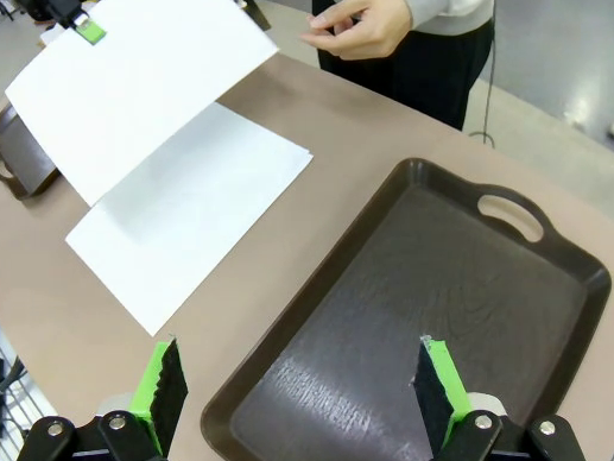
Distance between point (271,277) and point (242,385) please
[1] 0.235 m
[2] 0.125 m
[2] 0.125 m

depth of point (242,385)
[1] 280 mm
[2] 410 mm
[2] 410 mm

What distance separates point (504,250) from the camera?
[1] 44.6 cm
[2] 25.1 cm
[1] 44.6 cm

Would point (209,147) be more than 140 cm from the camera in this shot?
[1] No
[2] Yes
[1] No

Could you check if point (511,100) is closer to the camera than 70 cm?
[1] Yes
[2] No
[2] No

